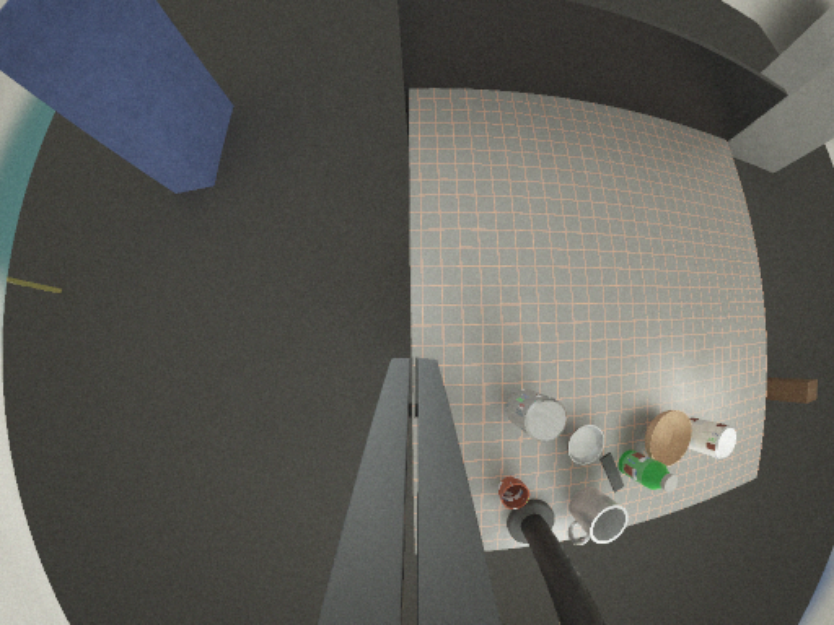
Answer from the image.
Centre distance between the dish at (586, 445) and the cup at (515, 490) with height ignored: 15.6 cm
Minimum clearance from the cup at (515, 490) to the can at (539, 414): 9.1 cm
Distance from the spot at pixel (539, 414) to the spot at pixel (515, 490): 20.5 cm
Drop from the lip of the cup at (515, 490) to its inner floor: 4.6 cm
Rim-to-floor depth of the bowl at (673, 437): 4.3 cm
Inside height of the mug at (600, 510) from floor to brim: 9.8 cm
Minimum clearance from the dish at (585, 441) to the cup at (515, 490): 9.5 cm
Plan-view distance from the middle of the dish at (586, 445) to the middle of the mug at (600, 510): 13.3 cm
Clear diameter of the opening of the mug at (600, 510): 6.6 cm
